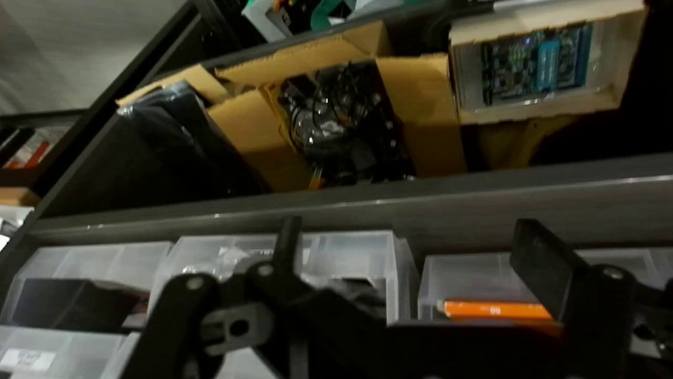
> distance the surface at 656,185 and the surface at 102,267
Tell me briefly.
Approximately 0.61 meters.
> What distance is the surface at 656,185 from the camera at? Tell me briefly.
Maybe 0.29 meters.
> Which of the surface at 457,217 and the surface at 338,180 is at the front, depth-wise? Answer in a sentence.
The surface at 457,217 sits closer.
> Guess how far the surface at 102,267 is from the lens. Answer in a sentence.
It's 0.52 meters away.
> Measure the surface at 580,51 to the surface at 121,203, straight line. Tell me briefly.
~0.79 meters
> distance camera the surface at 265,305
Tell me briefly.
Approximately 0.10 meters.
